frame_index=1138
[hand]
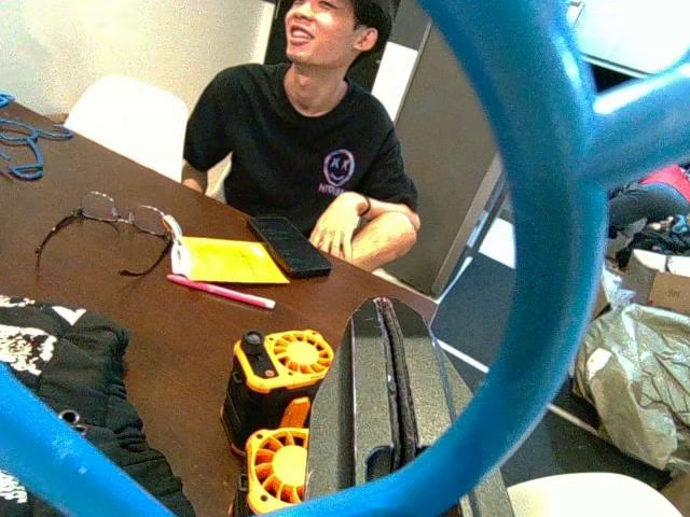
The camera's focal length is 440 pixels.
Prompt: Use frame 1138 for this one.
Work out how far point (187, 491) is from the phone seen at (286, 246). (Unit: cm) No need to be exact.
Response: Roughly 41 cm

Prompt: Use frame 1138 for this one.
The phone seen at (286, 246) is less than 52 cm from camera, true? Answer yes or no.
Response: No

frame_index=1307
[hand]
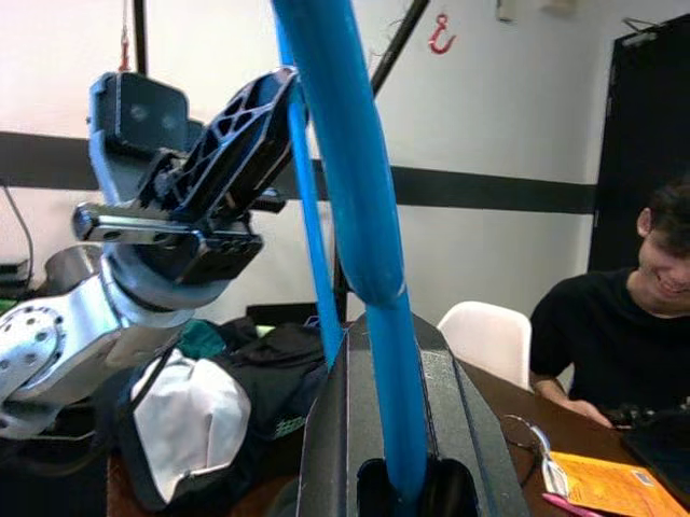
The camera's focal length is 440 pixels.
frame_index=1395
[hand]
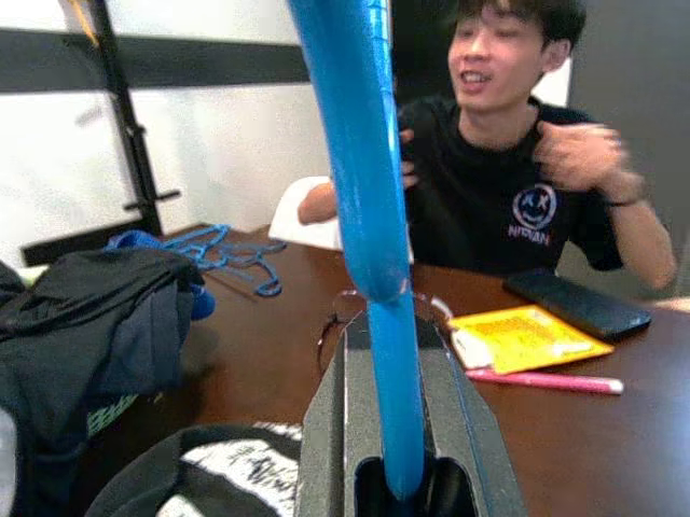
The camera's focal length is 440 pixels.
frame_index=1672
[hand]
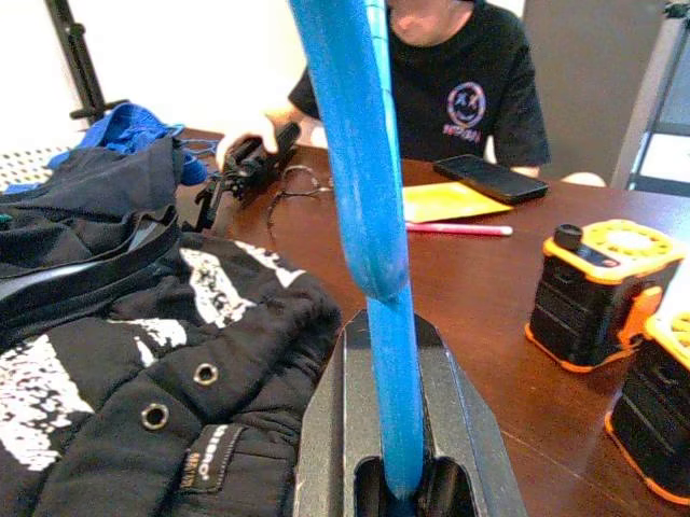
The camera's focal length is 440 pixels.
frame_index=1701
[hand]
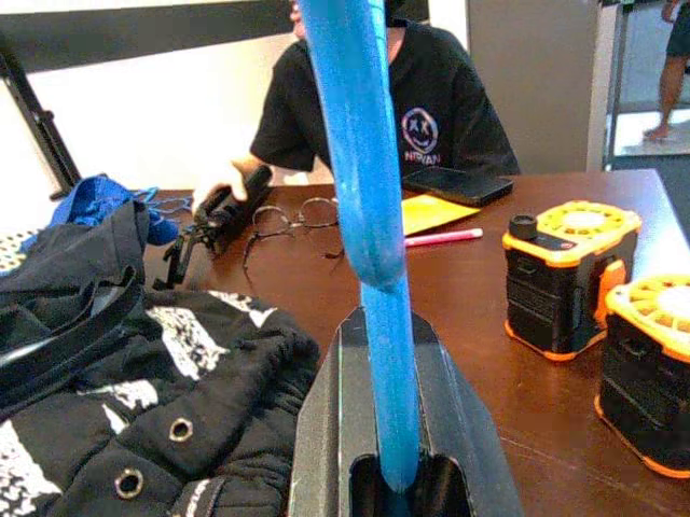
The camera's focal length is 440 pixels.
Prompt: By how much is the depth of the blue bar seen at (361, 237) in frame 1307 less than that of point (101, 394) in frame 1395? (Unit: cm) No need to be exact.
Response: 26 cm

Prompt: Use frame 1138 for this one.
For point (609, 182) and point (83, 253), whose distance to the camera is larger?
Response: Point (83, 253)

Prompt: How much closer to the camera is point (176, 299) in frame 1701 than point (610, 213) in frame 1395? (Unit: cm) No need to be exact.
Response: 28 cm

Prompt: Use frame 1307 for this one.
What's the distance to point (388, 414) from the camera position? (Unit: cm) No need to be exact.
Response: Roughly 6 cm

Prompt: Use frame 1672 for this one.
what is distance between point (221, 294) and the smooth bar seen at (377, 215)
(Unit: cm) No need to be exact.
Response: Roughly 32 cm

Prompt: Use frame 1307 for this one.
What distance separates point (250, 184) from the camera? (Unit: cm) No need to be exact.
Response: Roughly 17 cm

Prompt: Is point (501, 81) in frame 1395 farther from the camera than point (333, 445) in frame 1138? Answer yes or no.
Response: Yes

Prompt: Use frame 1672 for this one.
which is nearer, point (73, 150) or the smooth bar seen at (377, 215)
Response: The smooth bar seen at (377, 215)

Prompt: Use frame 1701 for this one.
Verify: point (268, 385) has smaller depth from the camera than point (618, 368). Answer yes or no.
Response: No

